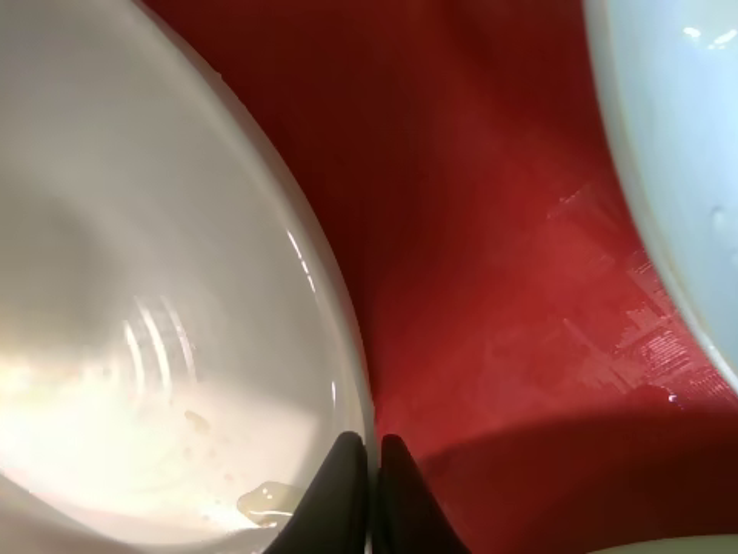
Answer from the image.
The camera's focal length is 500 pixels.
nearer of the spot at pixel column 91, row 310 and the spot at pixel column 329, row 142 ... The spot at pixel column 329, row 142
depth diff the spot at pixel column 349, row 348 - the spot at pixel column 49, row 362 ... -2 cm
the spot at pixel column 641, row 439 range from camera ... 9 cm
